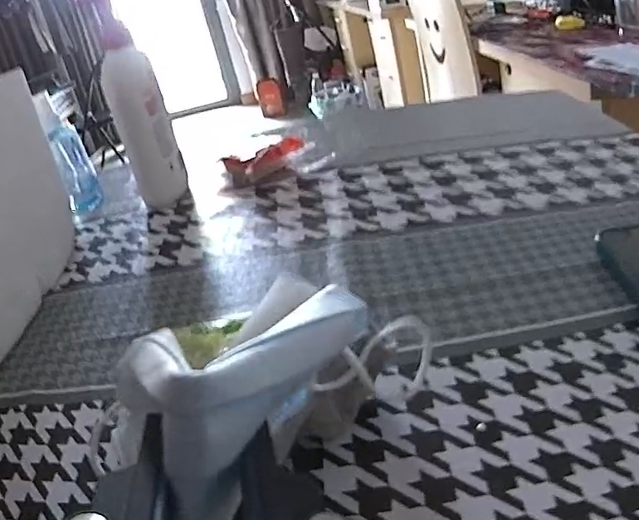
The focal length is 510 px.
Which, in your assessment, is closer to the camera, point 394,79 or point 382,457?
point 382,457

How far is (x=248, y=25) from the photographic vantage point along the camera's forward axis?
3.48 metres

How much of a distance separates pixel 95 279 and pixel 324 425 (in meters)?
0.23

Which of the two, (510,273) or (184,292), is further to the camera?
(184,292)

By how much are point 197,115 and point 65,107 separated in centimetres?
105.5

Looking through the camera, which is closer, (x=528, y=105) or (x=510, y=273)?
(x=510, y=273)

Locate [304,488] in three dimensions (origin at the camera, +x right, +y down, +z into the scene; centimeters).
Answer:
(-0.1, 4.4, 9.3)

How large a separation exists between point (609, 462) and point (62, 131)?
49.9 centimetres

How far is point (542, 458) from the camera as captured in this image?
0.575ft

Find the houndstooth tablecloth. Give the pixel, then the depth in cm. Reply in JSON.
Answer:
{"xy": [453, 464], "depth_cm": 18.2}

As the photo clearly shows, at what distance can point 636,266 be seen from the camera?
245 millimetres

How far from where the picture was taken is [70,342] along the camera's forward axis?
0.29 metres

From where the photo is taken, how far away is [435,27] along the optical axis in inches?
44.11

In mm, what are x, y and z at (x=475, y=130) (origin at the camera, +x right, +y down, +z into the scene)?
(161, -130, 487)

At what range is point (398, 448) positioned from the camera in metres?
0.19

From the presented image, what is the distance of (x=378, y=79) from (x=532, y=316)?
2488 mm

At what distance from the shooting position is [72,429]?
221 millimetres

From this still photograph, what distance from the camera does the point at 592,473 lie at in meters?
0.16
